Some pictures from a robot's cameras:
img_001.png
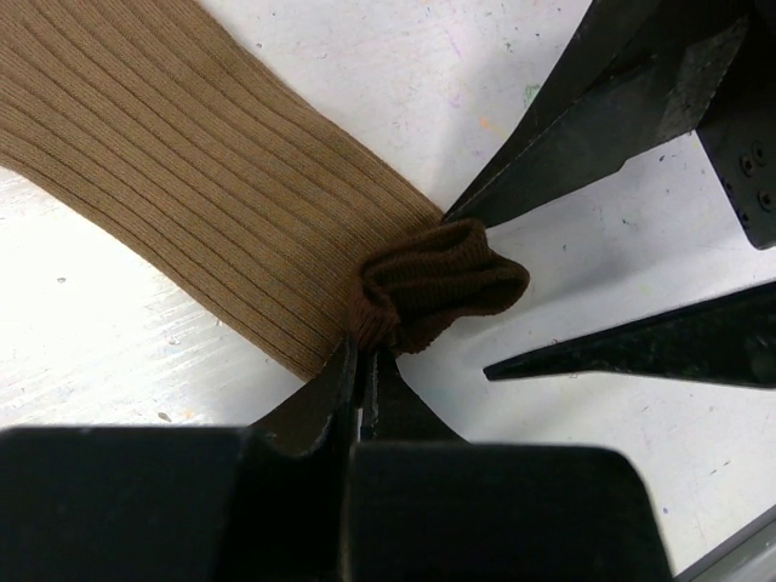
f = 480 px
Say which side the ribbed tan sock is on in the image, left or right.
left

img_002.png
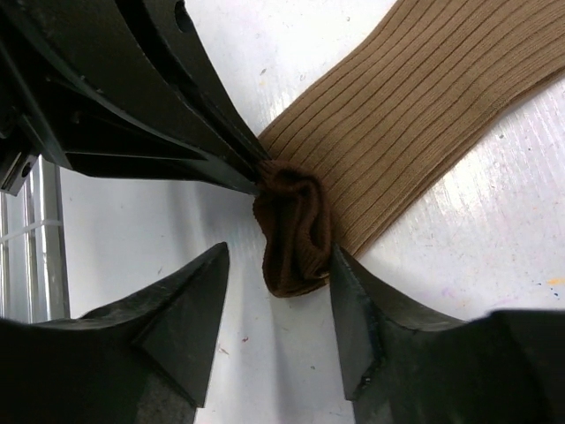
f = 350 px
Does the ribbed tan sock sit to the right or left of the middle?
right

